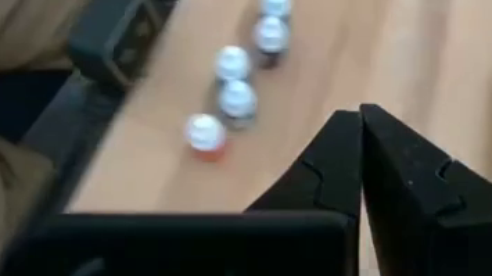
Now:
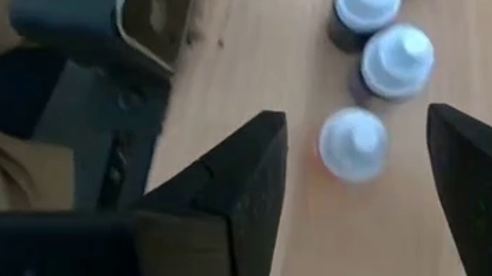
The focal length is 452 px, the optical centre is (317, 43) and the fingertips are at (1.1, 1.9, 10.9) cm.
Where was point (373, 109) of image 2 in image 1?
[221, 119]
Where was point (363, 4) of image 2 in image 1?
[222, 67]
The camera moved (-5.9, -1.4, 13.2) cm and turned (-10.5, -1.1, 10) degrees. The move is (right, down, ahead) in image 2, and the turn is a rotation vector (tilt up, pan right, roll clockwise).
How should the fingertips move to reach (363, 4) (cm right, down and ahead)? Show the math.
Match in image 1: (222, 67)
Lens distortion: small
With the camera's turn undone = (222, 67) rotated by (10.5, 1.1, -10) degrees = (229, 0)
Disparity in x = 229 - 363 = -134 px
Pixels from centre = 229 - 317 = -88 px
Depth = (focal length * move right - pixels from centre * move ahead) / disparity = (452 * (-5.9) - (-88) * 13.2) / (-134) = (-2666.8 - (-1161.6)) / (-134) = -1505.2 / (-134) = 11.2 cm
Right of the camera = (x - centre x) * depth / focal length = (363 - 317) * 11.2 / 452 = 1.1 cm
Down from the camera = (y - centre y) * depth / focal length = (4 - 43) * 11.2 / 452 = -1.0 cm
From the fingertips = (right, down, depth) - fingertips = (1.1, -1.0, 11.2) - (1.1, 1.9, 10.9) = (0.0, -2.9, 0.3) cm
If I closed now, would that point be between the fingertips? no
